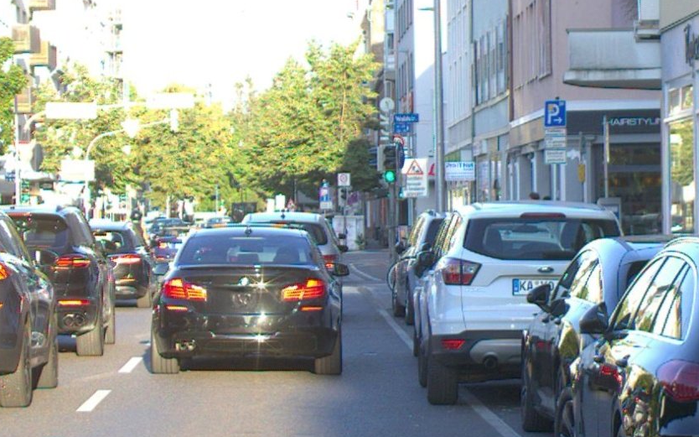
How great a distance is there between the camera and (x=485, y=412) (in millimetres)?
22910

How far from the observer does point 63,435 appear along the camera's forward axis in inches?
801

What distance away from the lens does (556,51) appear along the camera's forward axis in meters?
73.1

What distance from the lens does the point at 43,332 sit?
22872mm

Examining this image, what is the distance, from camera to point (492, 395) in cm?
2515

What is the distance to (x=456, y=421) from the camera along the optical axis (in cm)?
2146

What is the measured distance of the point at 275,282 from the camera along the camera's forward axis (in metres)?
27.4

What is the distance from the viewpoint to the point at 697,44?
150 ft

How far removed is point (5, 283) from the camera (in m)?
22.7
